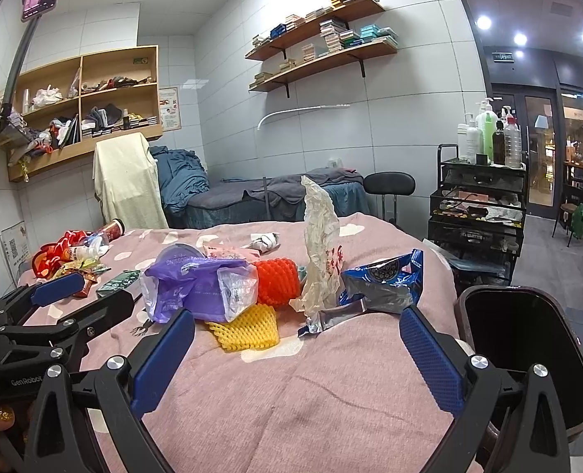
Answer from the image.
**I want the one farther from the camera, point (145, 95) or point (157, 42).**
Point (157, 42).

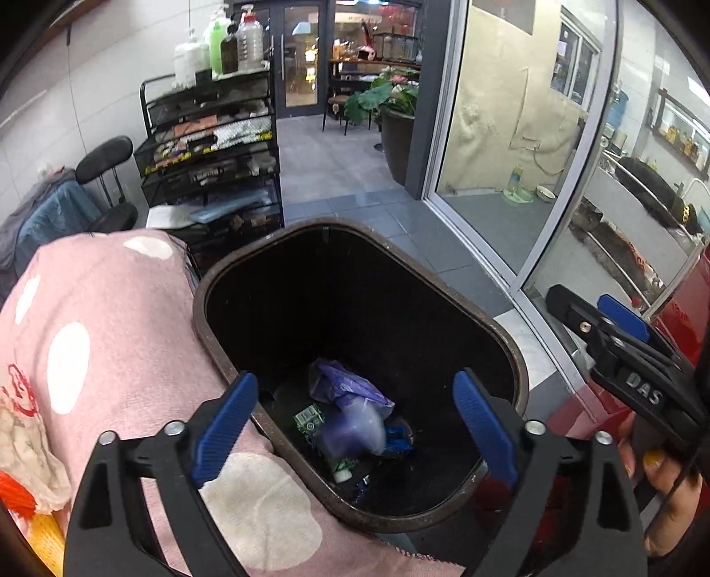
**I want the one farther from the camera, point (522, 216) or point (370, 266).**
Point (522, 216).

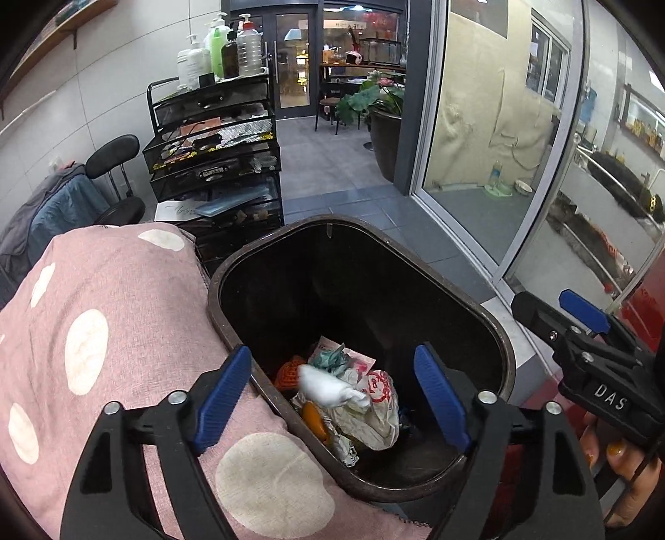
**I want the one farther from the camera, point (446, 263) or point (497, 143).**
Point (497, 143).

